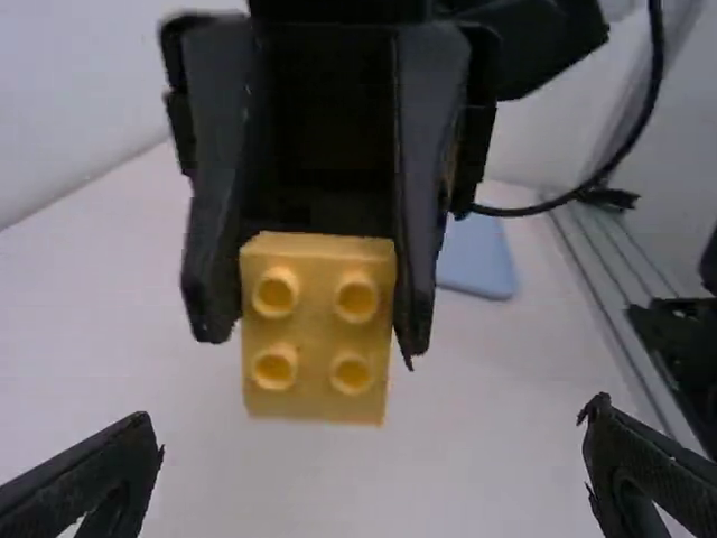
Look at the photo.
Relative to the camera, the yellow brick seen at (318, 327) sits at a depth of 87 mm.
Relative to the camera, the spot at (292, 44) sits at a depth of 115 mm.
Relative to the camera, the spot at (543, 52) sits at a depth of 185 mm.
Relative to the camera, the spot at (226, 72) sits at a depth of 100 mm.
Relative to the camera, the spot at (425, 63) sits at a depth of 104 mm.
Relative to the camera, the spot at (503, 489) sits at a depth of 323 mm.
